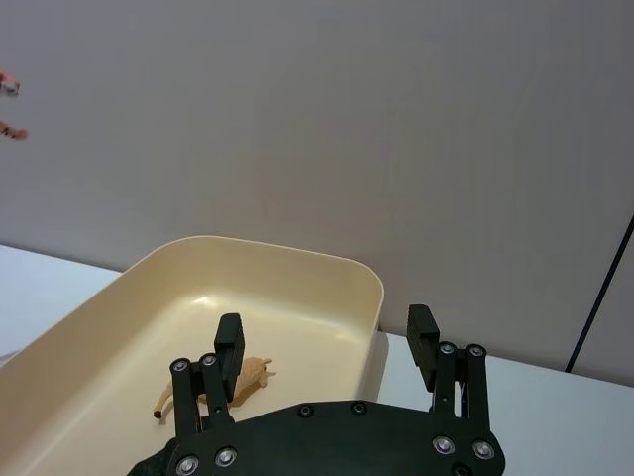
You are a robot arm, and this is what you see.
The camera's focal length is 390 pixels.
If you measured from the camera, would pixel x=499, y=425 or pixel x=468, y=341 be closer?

pixel x=499, y=425

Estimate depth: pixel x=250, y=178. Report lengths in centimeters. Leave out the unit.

38.4

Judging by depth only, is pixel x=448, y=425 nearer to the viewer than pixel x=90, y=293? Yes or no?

yes

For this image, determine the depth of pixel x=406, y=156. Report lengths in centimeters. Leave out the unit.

32.6

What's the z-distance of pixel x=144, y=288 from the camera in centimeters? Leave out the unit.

40.0

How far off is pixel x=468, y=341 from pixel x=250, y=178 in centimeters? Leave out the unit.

27.6

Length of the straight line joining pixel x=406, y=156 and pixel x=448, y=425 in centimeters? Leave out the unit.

24.9

